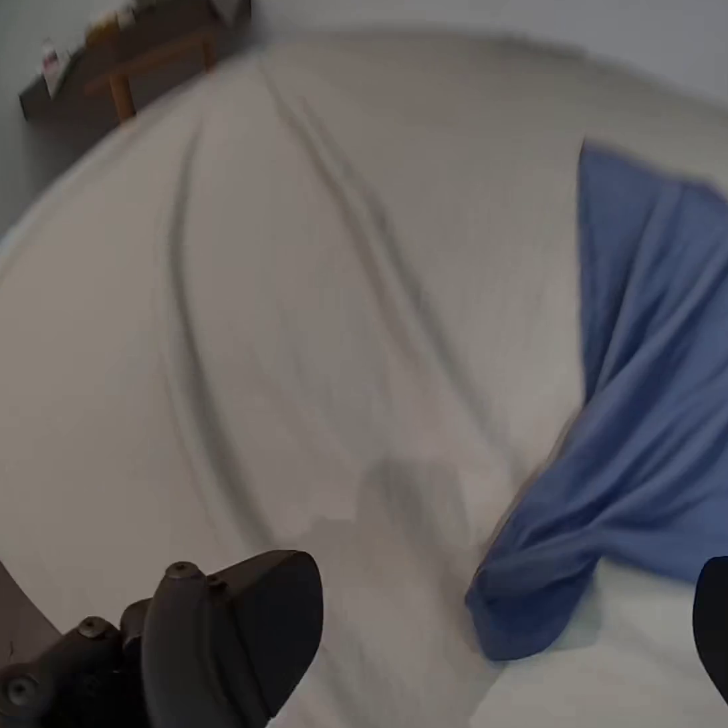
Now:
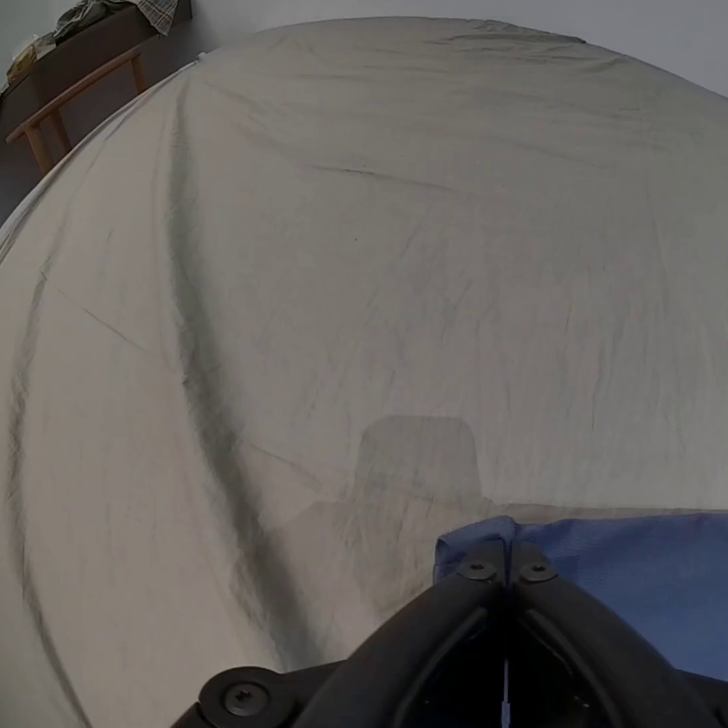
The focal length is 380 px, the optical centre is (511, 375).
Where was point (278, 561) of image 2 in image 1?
[408, 232]
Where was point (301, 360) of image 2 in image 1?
[420, 170]
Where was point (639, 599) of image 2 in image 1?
[601, 268]
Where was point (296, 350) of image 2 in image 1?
[416, 166]
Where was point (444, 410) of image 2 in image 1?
[497, 190]
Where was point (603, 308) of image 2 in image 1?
[581, 170]
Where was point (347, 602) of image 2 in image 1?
[446, 246]
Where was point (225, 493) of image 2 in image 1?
[377, 210]
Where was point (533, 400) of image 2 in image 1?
[542, 193]
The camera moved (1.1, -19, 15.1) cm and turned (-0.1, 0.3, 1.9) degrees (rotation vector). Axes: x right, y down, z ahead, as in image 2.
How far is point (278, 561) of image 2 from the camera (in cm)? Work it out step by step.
Same point in image 1: (408, 232)
Lens distortion: too large to triangulate
Depth by eye ~ 12.9 cm
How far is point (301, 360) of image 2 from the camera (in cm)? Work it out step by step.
Same point in image 1: (420, 170)
Lens distortion: too large to triangulate
Depth by eye ~ 17.7 cm
